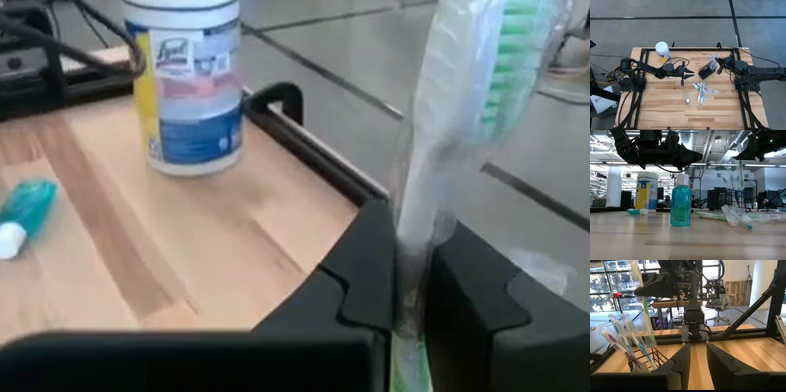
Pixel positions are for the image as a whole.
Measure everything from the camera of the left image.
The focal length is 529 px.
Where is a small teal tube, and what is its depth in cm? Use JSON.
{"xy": [20, 214], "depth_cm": 45.5}
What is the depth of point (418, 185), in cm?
8.6
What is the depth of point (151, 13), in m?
0.466
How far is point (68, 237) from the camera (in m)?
0.460
